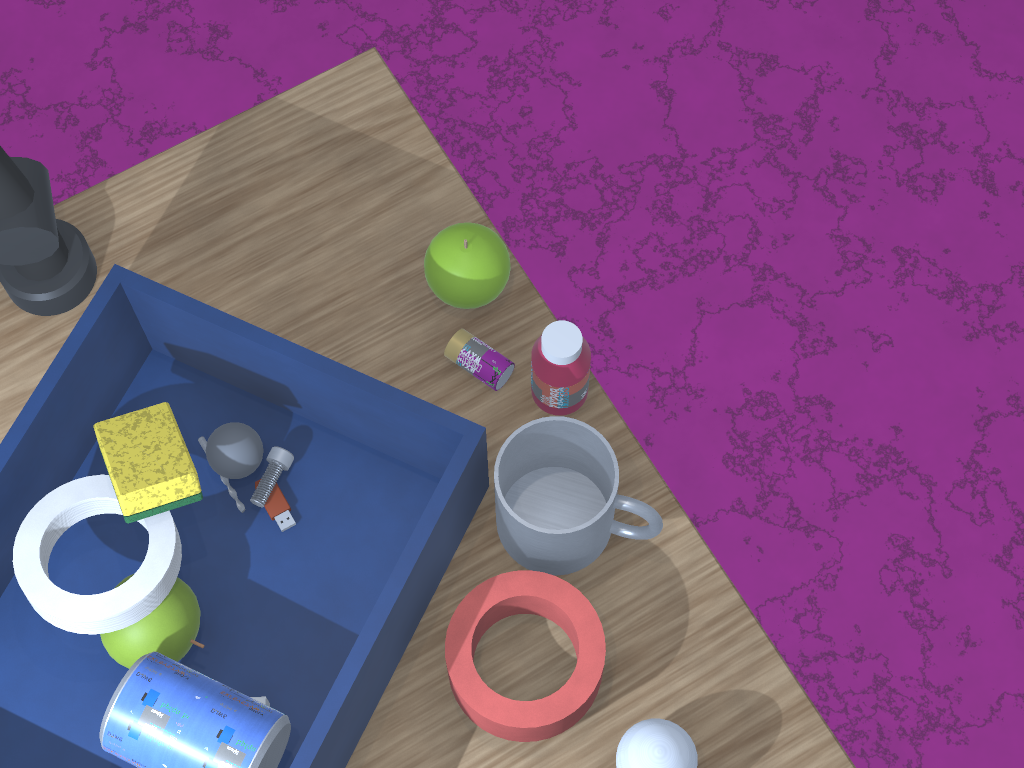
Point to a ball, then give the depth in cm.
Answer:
(234,450), 127.5 cm

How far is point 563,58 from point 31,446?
4.014ft

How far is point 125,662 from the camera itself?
1207 mm

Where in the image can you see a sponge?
(148, 462)

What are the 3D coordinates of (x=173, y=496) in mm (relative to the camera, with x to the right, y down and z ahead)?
(-233, 78, 1187)

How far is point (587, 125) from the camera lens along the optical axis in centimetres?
222.9

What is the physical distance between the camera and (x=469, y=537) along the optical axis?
4.243 ft

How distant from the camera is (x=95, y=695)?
1.245 meters

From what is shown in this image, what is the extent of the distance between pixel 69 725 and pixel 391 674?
23.3 centimetres

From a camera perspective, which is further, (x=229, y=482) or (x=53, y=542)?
(x=229, y=482)

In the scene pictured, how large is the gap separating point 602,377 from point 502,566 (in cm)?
82.6

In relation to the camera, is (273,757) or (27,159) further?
(27,159)

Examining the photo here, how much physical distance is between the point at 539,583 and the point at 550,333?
18.2cm

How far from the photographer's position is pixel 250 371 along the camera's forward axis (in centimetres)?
129.0

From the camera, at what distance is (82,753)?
1.229 metres

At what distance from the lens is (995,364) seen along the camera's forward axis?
6.864 ft

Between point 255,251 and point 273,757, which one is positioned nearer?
point 273,757

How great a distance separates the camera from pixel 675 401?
2076 mm

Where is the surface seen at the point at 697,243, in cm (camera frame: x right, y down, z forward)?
(23.3, -17.6, 216.0)
